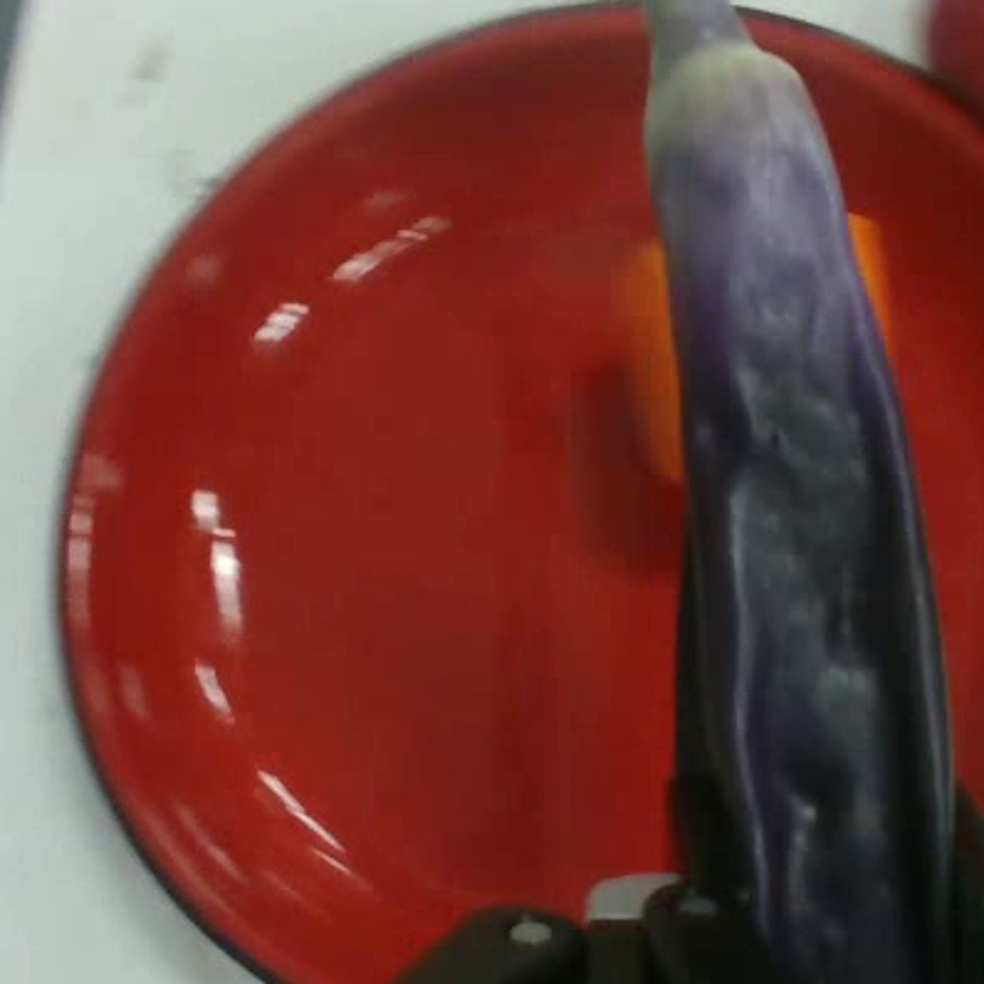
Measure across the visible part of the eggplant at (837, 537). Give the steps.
True span ≈ 2.6 cm
Edges: (692, 555), (922, 528)
Apparent span = √((922 - 692)² + (555 - 528)²) = 232 px
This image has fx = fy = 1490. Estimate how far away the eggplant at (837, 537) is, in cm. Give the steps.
Depth = focal length · true span / apparent span = 1490 · 2.6 / 232 = 16.7 cm
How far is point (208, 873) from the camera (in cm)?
33.4
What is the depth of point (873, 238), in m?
0.352
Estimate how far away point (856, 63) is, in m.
0.344
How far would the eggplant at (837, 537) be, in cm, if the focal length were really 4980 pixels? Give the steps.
Depth = focal length · true span / apparent span = 4980 · 2.6 / 232 = 55.8 cm
